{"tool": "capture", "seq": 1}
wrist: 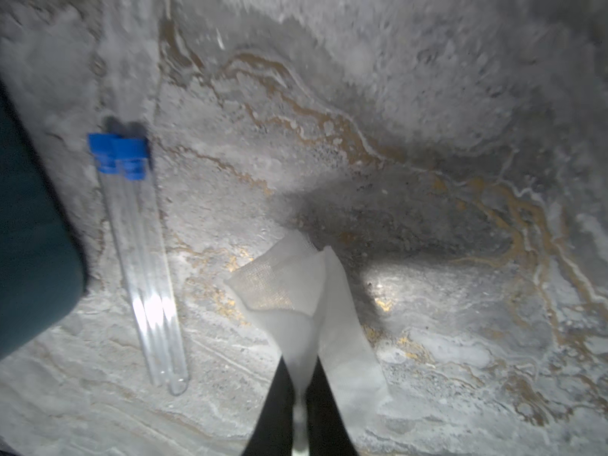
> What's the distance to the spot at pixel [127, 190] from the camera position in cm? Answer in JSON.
{"estimate_cm": 15.4}
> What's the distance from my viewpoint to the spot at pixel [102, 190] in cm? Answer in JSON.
{"estimate_cm": 15.8}
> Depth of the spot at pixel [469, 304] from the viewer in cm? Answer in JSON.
{"estimate_cm": 12.3}
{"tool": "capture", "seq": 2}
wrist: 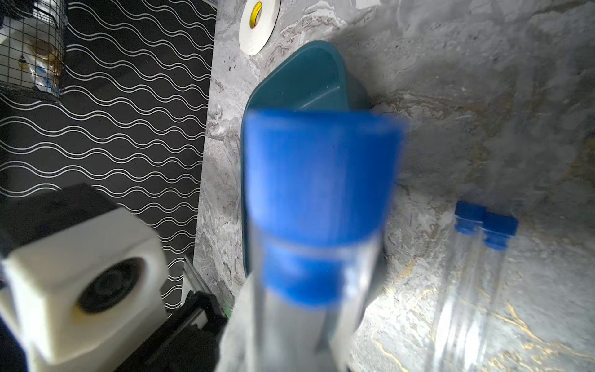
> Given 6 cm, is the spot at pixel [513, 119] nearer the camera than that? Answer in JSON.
{"estimate": false}
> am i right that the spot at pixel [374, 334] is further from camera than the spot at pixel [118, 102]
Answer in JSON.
{"estimate": false}
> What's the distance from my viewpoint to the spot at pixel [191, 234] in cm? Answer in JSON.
{"estimate_cm": 66.7}
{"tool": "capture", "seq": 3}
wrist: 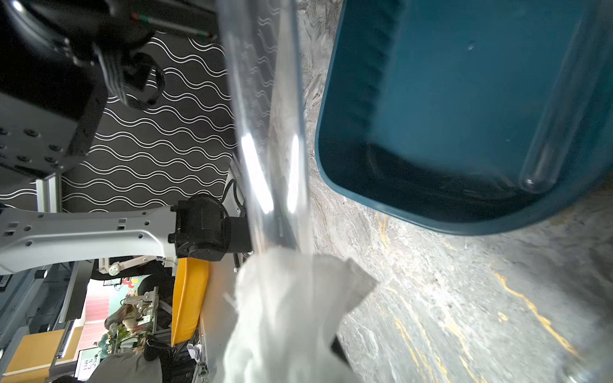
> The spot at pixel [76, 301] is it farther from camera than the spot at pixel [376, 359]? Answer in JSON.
{"estimate": true}
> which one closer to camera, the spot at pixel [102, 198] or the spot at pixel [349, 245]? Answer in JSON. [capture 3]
{"estimate": "spot at pixel [349, 245]"}
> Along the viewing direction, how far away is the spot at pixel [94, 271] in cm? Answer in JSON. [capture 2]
{"estimate_cm": 6.2}
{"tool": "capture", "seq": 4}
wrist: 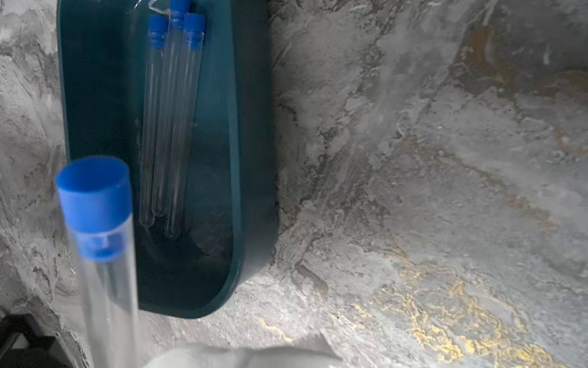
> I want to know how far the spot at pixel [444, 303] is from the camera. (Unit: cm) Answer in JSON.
{"estimate_cm": 22.7}
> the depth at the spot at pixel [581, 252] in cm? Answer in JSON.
{"estimate_cm": 20.4}
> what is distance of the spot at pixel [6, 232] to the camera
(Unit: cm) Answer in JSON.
{"estimate_cm": 46.7}
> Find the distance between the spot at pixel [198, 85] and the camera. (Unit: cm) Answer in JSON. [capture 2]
{"estimate_cm": 62.3}
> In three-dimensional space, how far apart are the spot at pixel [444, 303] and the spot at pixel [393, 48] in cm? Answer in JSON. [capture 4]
{"estimate_cm": 13.1}
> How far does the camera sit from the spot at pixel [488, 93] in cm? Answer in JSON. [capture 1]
{"estimate_cm": 10.1}
